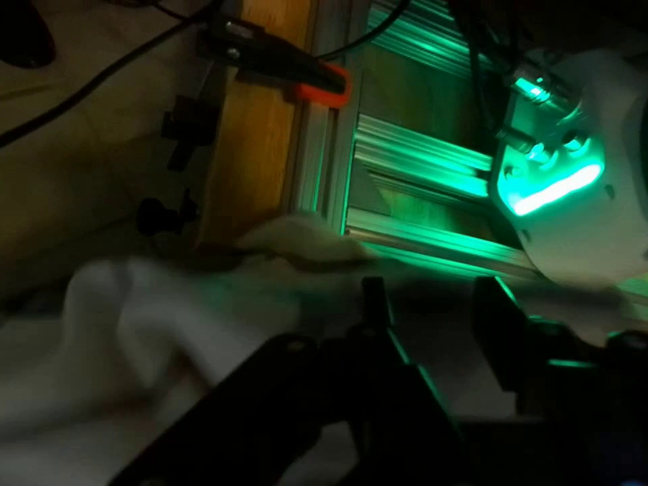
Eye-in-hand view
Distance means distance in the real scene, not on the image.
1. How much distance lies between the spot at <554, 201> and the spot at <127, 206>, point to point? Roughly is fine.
90 centimeters.
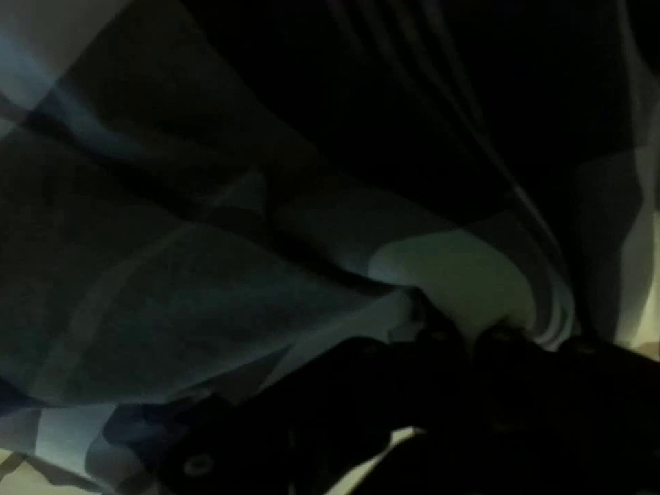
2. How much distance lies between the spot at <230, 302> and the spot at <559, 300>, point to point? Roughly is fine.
9 centimeters.
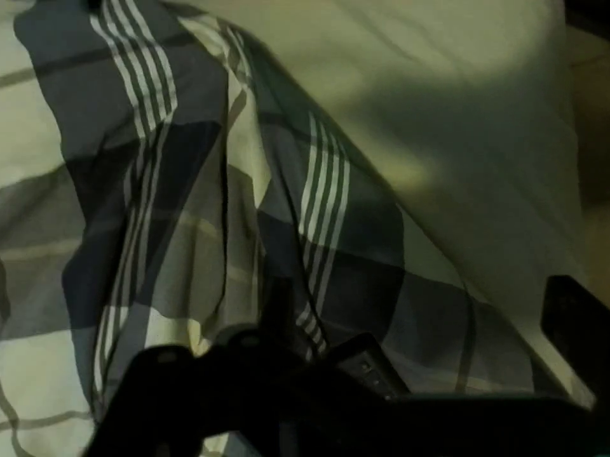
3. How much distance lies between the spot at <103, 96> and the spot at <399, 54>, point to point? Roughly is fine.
26 centimeters.
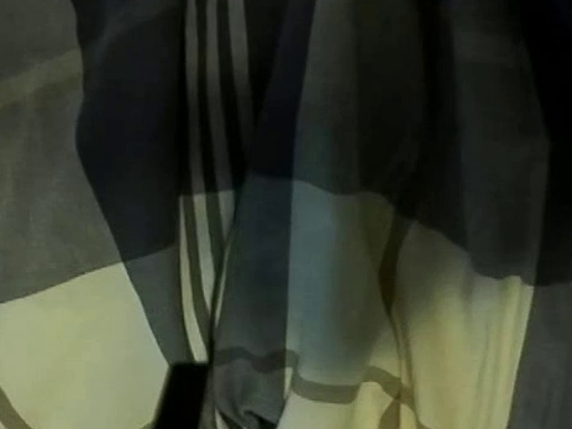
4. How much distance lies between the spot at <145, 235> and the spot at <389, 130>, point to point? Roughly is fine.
10 centimeters.
